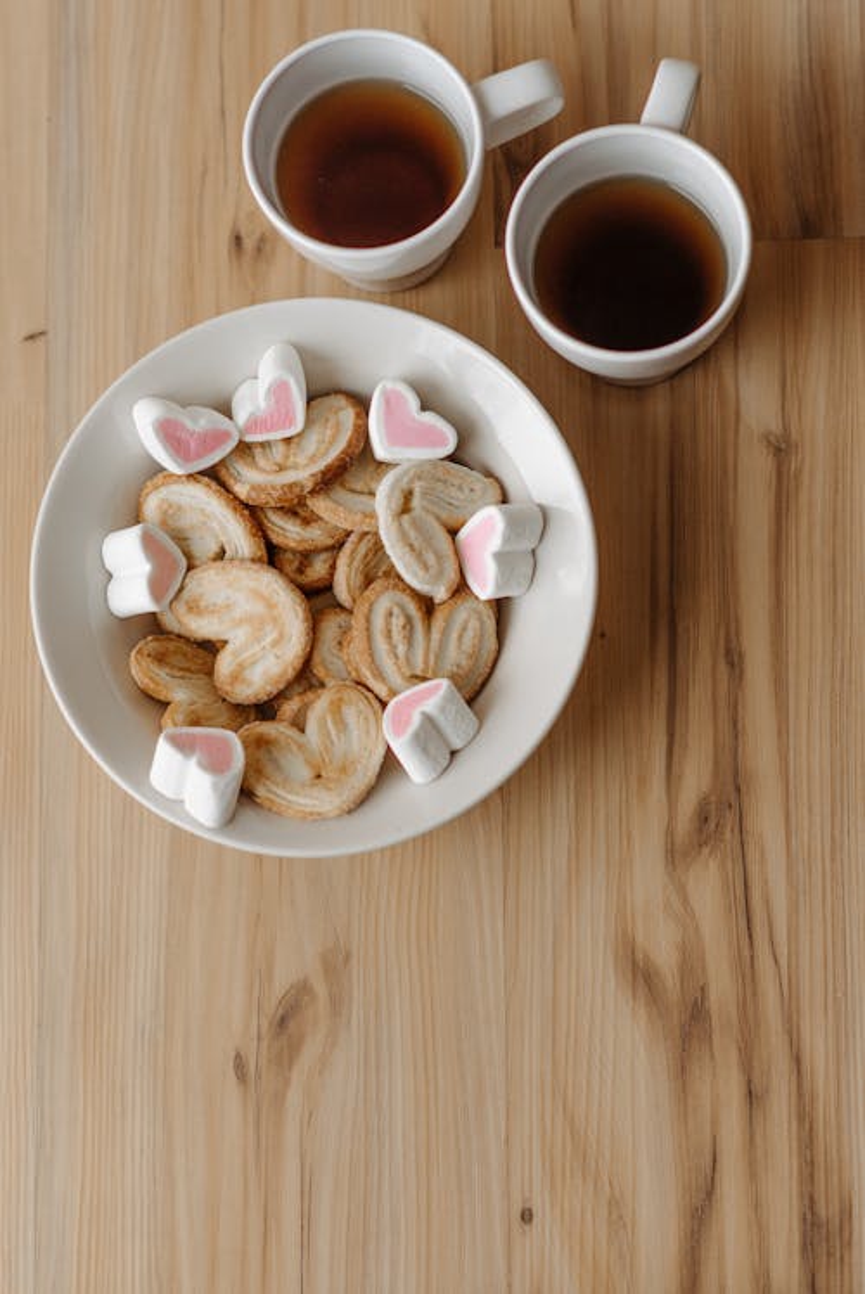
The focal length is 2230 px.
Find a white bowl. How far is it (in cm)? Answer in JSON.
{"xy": [327, 367], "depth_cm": 86.0}
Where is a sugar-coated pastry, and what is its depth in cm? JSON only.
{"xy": [298, 455], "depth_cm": 85.7}
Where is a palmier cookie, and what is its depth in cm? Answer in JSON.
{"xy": [419, 640], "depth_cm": 85.0}
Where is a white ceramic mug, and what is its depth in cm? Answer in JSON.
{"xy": [651, 163], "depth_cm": 83.5}
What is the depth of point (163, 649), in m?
0.857
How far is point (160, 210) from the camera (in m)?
0.908
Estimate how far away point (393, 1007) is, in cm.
88.2
